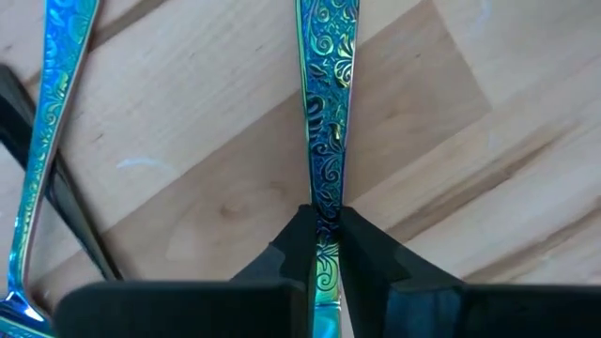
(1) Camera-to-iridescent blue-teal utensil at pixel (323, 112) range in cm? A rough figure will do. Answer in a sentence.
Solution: The distance between the lens and the iridescent blue-teal utensil at pixel (323, 112) is 10 centimetres.
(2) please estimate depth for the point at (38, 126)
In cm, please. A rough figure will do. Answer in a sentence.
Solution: In camera coordinates, the point at (38, 126) has a depth of 11 centimetres.
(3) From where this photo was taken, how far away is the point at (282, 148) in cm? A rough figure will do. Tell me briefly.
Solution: The point at (282, 148) is at a depth of 11 centimetres.
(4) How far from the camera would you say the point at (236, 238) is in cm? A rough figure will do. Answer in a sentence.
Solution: Relative to the camera, the point at (236, 238) sits at a depth of 12 centimetres.
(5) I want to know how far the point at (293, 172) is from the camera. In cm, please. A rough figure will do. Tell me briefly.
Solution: The point at (293, 172) is at a depth of 11 centimetres.
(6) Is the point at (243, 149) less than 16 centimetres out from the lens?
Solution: Yes
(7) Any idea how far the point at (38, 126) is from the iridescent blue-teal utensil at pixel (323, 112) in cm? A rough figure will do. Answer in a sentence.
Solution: Taking depth into account, the point at (38, 126) and the iridescent blue-teal utensil at pixel (323, 112) are 10 centimetres apart.
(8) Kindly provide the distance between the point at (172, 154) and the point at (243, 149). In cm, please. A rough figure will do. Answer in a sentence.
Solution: The straight-line distance between the point at (172, 154) and the point at (243, 149) is 3 centimetres.
